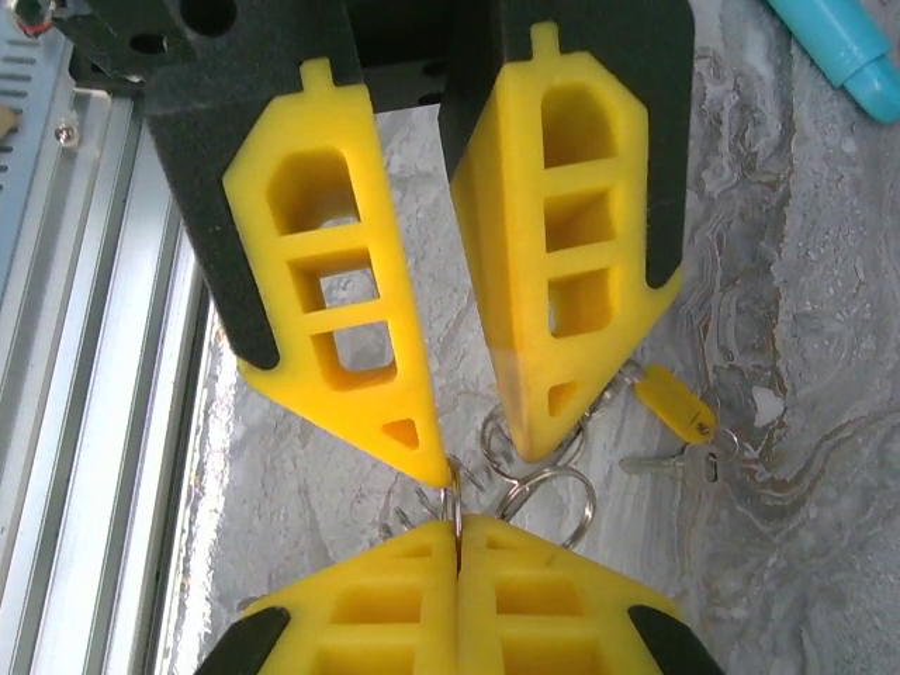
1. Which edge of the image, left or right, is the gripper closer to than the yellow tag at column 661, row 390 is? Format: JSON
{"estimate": "left"}
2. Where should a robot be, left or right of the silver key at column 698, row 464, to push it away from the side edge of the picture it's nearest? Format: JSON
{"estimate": "right"}
